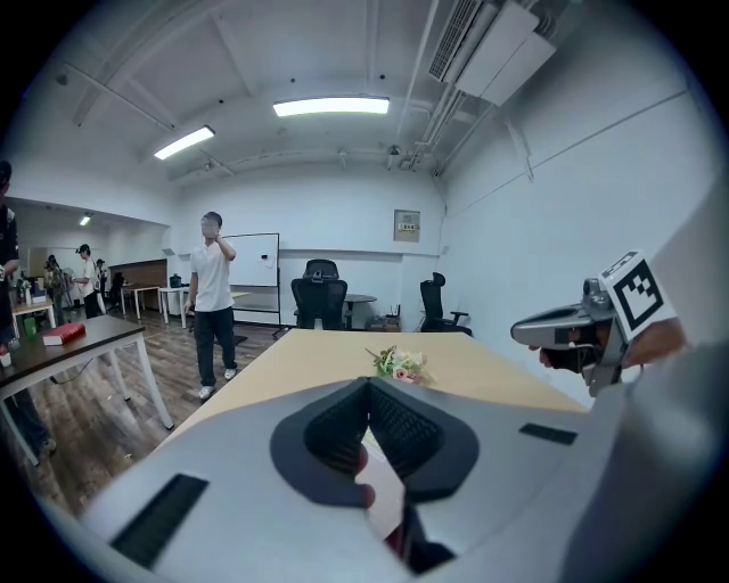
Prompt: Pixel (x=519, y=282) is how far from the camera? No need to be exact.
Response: 1.3 m

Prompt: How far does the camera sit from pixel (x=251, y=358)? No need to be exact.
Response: 1.8 m

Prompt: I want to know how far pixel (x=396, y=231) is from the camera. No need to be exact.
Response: 2.8 m

